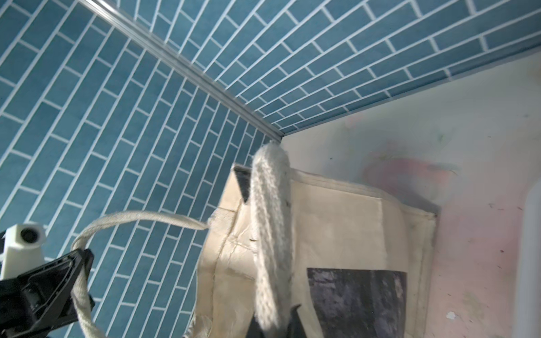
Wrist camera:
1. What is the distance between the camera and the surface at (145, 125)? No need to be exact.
I'd say 67 cm.
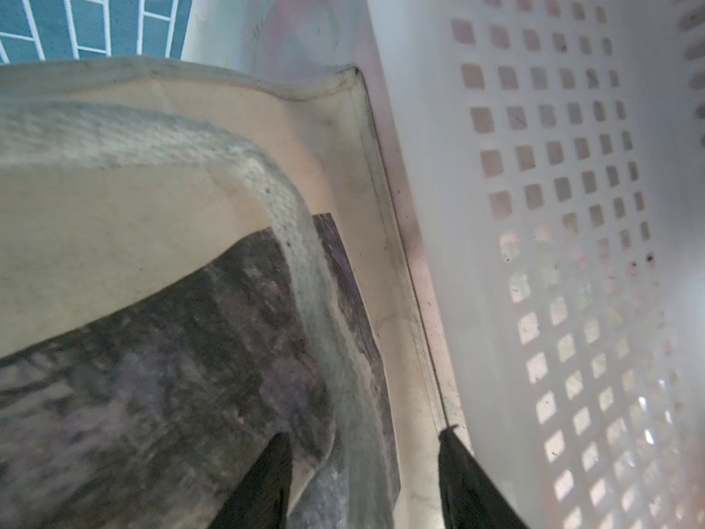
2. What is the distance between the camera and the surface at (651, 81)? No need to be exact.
I'd say 11 cm.
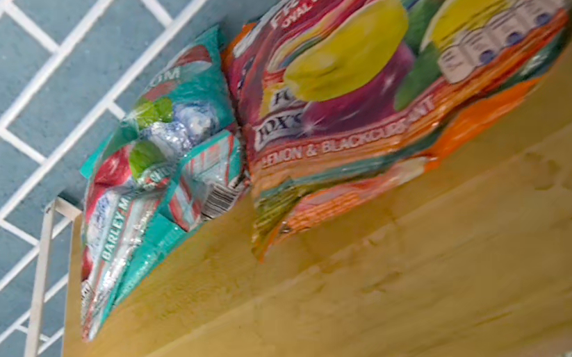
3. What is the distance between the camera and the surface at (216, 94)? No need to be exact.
I'd say 25 cm.
